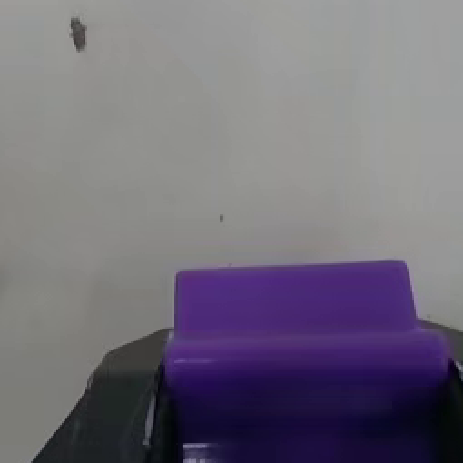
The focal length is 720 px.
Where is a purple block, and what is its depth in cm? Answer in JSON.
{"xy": [304, 371], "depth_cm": 7.6}
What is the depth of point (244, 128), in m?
0.123
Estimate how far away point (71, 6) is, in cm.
13.8
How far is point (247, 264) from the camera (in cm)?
11.3
